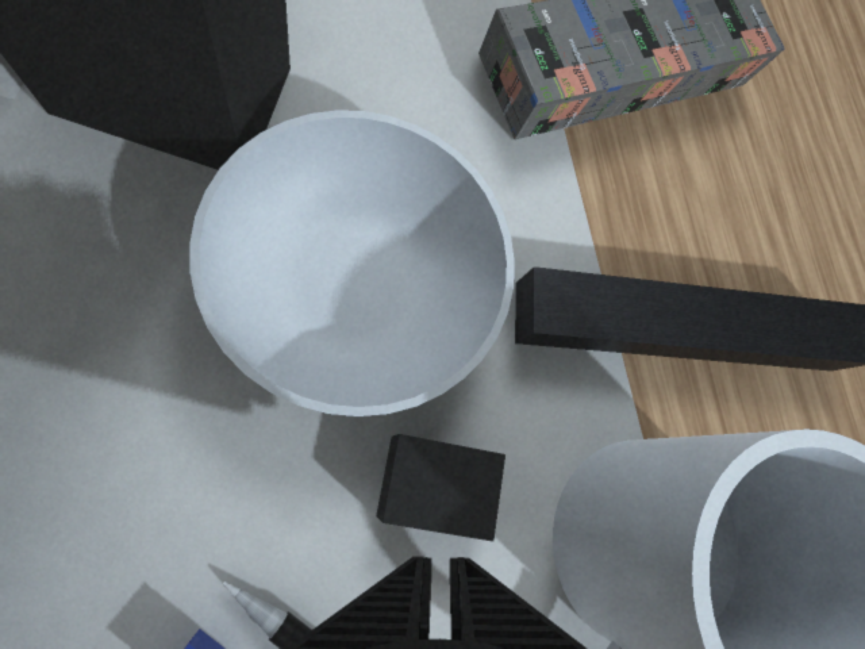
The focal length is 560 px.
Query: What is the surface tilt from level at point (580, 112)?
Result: 90°
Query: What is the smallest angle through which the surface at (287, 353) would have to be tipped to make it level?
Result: 40°
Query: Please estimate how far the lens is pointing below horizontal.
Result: 72°
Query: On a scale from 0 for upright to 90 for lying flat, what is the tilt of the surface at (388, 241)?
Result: 90°
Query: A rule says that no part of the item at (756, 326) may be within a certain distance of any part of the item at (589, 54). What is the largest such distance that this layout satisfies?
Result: 6.8 cm
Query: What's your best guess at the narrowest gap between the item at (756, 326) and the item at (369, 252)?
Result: 1.4 cm
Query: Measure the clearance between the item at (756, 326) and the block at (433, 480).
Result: 4.7 cm
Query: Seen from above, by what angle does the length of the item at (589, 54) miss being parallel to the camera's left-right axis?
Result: 20°
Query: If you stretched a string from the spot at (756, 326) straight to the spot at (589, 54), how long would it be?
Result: 13.4 cm
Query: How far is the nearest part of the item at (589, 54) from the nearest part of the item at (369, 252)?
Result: 4.5 cm
